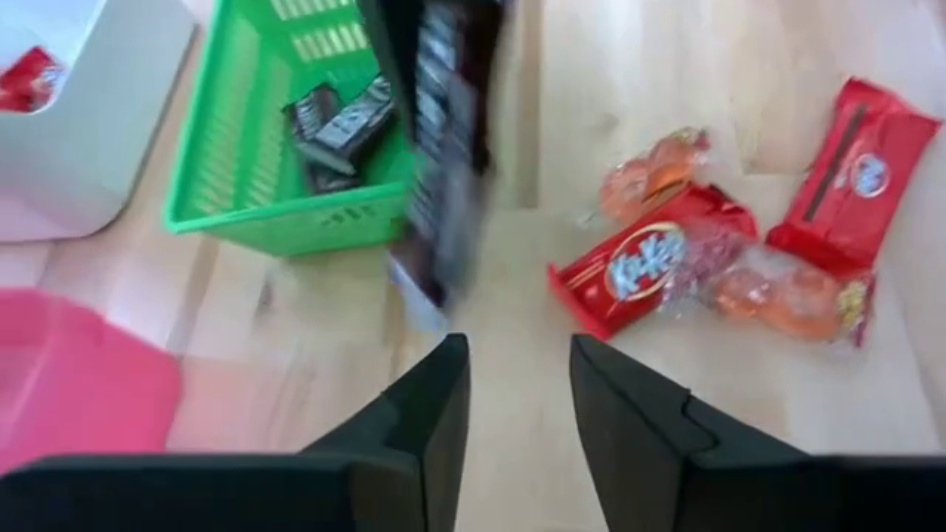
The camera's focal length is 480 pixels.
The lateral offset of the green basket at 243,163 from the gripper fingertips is 5 inches to the left.
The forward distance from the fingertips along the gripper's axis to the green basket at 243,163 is 5 inches.
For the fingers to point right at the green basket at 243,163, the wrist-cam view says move up.
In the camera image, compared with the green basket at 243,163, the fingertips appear lower.
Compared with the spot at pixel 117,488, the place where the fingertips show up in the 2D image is higher.
